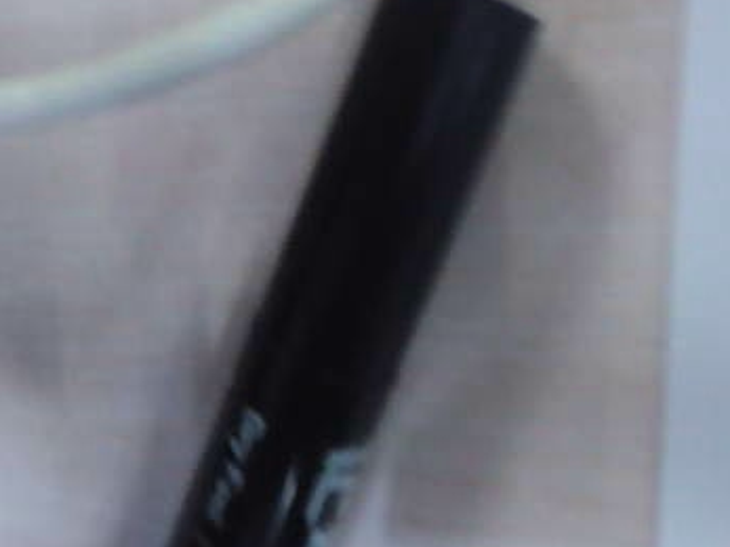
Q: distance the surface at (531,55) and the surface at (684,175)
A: 18 mm
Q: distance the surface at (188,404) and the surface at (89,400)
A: 14 mm
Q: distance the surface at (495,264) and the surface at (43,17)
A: 58 mm
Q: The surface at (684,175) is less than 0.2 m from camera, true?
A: yes
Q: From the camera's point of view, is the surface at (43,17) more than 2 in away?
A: yes
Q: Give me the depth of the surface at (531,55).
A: 93 mm
